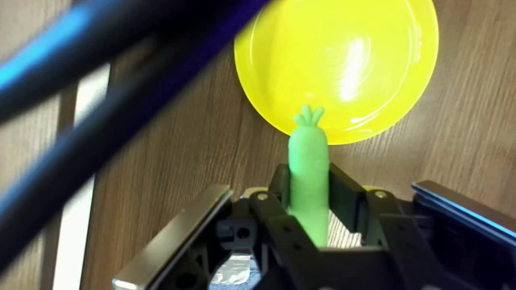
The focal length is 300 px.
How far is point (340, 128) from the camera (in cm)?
29.5
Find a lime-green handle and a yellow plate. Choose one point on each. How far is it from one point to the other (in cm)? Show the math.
Lime-green handle: pixel (309, 160), depth ≈ 14.7 cm
Yellow plate: pixel (346, 76), depth ≈ 29.2 cm
Gap across the image ≈ 9.8 cm
Depth gap = 29.2 − 14.7 = 14.5 cm
Straight-line distance = √(gap across the image² + depth gap²) = √(9.8² + 14.5²) = 17.5 cm
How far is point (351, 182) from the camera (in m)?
0.139
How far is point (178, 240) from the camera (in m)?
0.093
